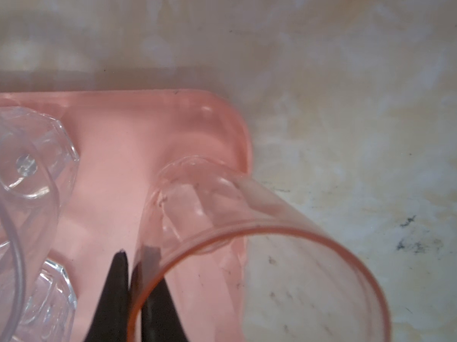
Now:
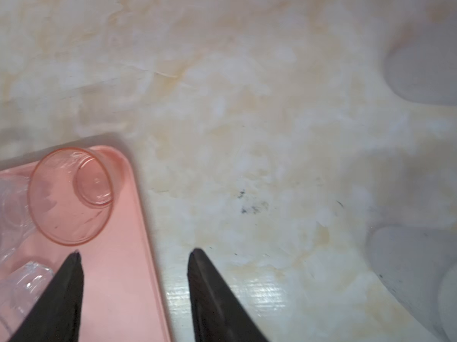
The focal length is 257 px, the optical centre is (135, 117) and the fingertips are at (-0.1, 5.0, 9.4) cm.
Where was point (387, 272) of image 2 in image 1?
out of view
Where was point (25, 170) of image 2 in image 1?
[45, 104]
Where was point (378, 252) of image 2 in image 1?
out of view
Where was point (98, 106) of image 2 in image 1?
[202, 9]
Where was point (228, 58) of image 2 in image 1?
out of view
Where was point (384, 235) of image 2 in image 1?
out of view
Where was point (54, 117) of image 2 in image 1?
[108, 9]
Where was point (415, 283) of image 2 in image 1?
out of view
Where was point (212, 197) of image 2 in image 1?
[359, 216]
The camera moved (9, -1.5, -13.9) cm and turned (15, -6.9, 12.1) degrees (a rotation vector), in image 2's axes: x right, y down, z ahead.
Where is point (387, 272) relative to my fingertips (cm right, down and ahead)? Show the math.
In image 1: out of view, so can't triangulate
Depth ≈ 20.6 cm
Right of the camera ≈ 20.3 cm
Down from the camera ≈ 11.7 cm
From the fingertips = (right, down, depth) - fingertips = (20.3, 11.7, 20.6) - (-0.1, 5.0, 9.4) = (20.4, 6.7, 11.2) cm
Between the fingers? no
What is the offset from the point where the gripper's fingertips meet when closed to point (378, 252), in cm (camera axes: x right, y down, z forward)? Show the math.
In image 1: out of view, so can't triangulate
Depth ≈ 22.3 cm
Right of the camera ≈ 21.2 cm
Down from the camera ≈ 11.0 cm
From the fingertips = (right, down, depth) - fingertips = (21.2, 11.0, 22.3) - (-0.1, 5.0, 9.4) = (21.3, 6.0, 12.9) cm
Between the fingers? no
